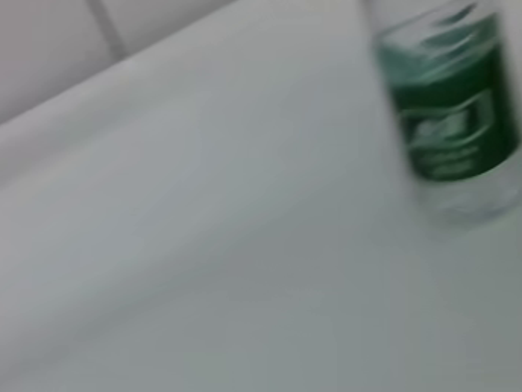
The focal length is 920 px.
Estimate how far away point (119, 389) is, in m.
0.46
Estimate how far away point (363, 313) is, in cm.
44.1
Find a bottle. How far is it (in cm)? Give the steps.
Pixel: (433, 12)
Edges: (390, 97), (510, 75)
Span in the image = √((510 − 390)² + (97 − 75)²) = 122 px
Real span ≈ 5.7 cm
Depth = focal length × real span ÷ span in the image = 920 × 5.7 ÷ 122 = 43.0 cm
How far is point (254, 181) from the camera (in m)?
0.58
